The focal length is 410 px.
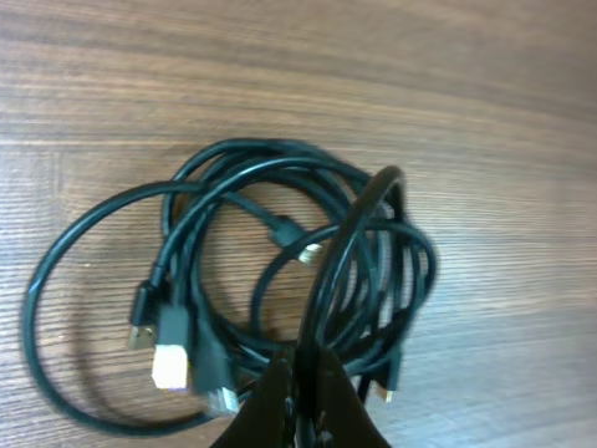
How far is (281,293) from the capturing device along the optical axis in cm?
21.9

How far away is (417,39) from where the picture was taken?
26.5cm

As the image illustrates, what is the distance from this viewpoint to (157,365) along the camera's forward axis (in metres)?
0.165

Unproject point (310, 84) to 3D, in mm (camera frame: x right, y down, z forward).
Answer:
(7, -81, 234)

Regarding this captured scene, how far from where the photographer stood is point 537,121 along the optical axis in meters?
0.304

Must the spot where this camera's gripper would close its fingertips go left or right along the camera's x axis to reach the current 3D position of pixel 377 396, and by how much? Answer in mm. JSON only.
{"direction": "right", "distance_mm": 45}

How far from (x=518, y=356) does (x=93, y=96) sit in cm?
31.0

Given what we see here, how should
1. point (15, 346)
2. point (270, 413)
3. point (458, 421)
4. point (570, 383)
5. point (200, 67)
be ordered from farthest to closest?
point (570, 383), point (458, 421), point (200, 67), point (15, 346), point (270, 413)

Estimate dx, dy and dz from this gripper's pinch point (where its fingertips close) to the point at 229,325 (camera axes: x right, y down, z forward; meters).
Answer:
(-0.034, 0.015, 0.098)

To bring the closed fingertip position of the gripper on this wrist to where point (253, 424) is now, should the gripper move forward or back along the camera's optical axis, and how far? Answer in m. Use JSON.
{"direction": "back", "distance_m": 0.036}

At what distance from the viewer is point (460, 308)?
265mm

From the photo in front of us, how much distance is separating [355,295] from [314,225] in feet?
0.148

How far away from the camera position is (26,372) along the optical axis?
175mm

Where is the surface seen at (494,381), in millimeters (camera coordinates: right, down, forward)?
(134, 108, 271)

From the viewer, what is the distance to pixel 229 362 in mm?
185

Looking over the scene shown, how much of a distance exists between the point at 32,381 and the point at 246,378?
0.093 m

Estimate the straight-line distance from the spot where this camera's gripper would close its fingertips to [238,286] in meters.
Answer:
0.120

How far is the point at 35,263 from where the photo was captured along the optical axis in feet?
0.587

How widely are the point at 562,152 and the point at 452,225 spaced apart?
0.130 meters

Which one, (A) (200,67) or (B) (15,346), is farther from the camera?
(A) (200,67)

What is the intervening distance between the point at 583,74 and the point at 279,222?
0.303 m

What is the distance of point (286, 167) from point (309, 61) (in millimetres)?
75

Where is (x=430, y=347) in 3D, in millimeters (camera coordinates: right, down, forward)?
(84, 79, 254)

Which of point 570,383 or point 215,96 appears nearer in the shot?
point 215,96

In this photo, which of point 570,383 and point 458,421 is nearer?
point 458,421

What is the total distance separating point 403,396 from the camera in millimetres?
244

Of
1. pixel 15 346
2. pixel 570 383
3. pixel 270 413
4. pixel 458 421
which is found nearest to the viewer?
pixel 270 413
